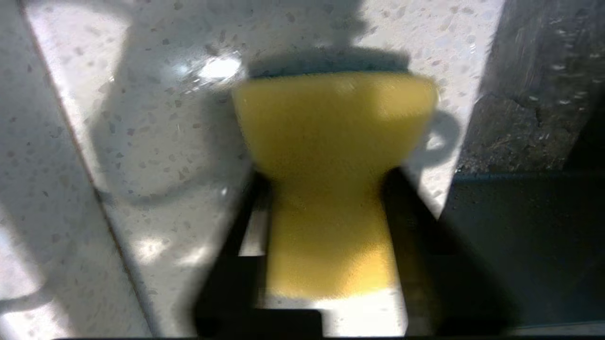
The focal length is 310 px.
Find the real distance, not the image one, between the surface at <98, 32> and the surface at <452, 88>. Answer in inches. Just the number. 5.6
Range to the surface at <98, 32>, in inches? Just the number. 4.4
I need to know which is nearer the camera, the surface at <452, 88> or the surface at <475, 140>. surface at <452, 88>
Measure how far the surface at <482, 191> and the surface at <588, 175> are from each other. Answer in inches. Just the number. 5.9
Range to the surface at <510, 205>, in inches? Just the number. 15.1
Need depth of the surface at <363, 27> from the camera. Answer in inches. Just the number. 4.7
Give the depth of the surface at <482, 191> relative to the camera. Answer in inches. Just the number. 15.4
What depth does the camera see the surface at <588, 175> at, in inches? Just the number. 16.0
